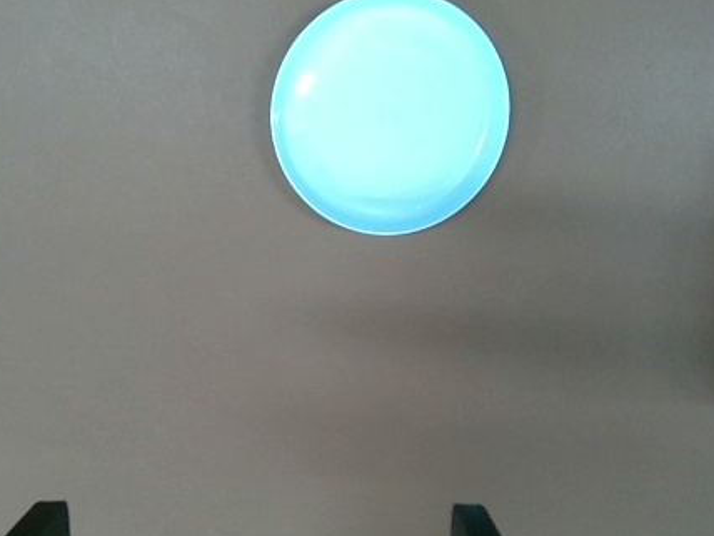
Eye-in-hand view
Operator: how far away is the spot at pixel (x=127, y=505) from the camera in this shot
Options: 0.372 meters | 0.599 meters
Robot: 0.599 meters
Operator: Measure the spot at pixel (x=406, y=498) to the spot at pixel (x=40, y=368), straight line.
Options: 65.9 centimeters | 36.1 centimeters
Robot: 36.1 centimeters
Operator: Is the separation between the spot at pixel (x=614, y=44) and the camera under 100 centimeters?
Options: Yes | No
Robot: Yes
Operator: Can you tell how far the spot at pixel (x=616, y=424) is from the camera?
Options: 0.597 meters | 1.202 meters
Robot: 0.597 meters
